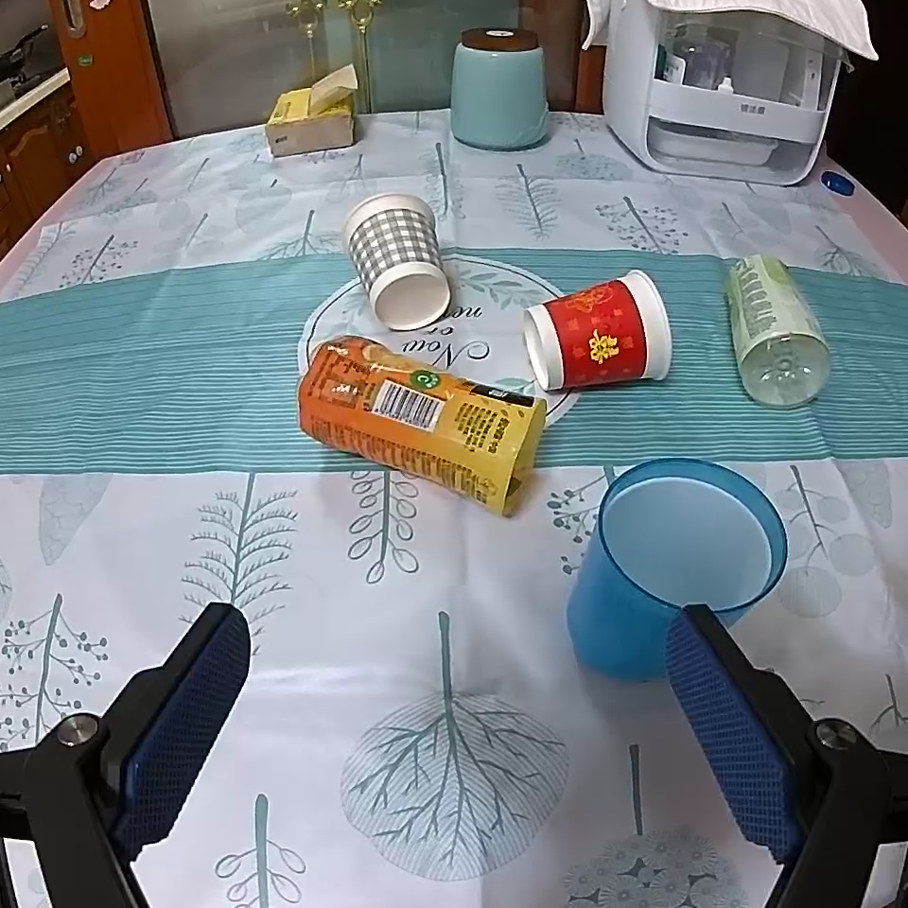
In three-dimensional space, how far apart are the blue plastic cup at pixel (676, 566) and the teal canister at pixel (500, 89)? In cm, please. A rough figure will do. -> Approx. 56 cm.
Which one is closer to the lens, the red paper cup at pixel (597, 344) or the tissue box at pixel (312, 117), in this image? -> The red paper cup.
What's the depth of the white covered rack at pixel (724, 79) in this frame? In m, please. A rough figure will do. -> Approx. 0.47 m.
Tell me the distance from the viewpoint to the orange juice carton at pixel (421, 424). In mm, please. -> Approx. 283 mm.
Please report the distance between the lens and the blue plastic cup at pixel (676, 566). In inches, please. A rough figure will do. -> Approx. 7 in.
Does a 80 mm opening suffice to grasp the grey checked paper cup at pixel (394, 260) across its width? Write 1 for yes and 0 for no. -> 1
